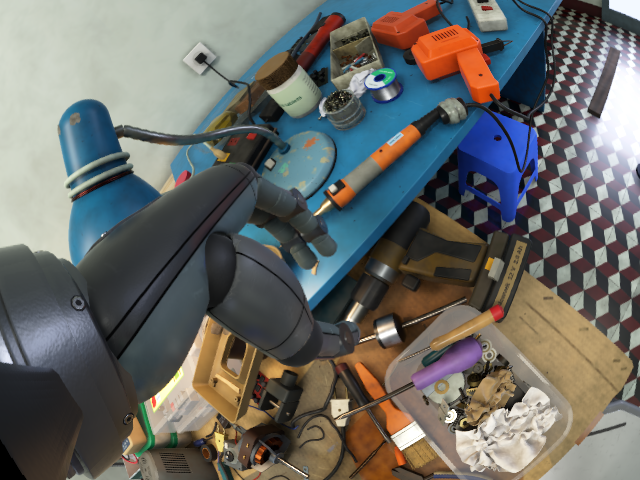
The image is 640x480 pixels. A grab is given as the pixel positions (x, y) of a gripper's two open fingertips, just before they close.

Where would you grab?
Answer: [[365, 99], [406, 80]]

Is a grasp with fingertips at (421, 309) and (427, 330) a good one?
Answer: Yes

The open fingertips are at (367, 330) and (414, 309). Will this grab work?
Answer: Yes

